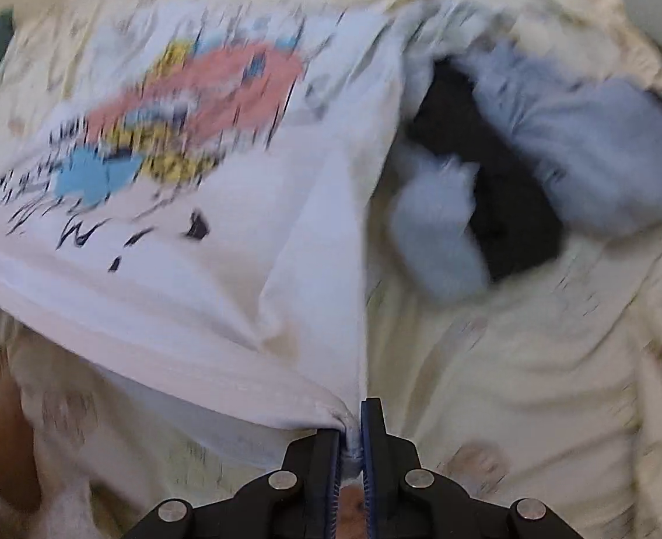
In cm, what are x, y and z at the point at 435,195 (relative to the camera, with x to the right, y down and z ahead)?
(7.1, -5.2, 23.8)

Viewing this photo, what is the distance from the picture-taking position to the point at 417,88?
0.294 meters

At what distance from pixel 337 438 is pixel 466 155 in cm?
23.9

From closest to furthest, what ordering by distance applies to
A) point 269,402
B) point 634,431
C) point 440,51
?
1. point 269,402
2. point 634,431
3. point 440,51

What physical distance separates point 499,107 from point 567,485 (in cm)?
31.5

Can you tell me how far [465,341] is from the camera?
0.825 ft

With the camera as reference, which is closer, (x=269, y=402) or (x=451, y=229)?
(x=269, y=402)

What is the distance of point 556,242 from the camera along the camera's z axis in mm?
254

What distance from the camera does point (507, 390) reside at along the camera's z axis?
0.238 metres

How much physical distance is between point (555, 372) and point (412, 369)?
0.117m

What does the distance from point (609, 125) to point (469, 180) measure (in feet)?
0.567

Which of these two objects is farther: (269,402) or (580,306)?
(580,306)

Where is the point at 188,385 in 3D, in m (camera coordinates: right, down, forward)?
(-0.049, 0.038, 0.111)

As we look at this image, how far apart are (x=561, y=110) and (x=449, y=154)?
126mm

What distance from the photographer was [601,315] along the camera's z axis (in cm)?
23.9

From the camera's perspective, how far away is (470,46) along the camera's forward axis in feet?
1.061

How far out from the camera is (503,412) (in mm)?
233

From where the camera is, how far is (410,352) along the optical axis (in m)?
0.257

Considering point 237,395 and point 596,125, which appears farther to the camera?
point 596,125

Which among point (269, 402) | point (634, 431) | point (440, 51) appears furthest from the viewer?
point (440, 51)

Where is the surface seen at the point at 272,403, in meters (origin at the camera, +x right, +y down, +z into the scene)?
(-0.019, 0.041, 0.106)

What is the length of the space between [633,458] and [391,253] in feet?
0.867

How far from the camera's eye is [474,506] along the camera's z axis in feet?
0.205
